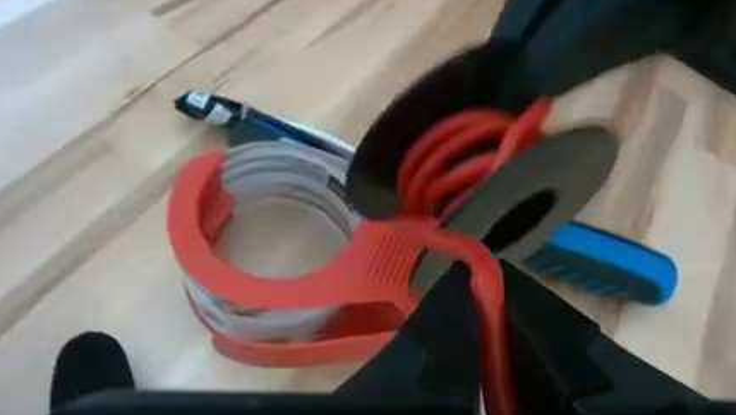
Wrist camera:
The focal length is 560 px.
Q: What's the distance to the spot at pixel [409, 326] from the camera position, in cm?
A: 7.4
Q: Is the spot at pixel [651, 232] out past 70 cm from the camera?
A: Nope
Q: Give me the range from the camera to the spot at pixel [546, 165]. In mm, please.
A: 145
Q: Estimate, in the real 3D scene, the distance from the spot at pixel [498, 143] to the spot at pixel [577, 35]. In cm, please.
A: 3.5
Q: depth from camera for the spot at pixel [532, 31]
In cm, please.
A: 14.7
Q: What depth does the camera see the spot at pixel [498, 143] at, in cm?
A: 14.2
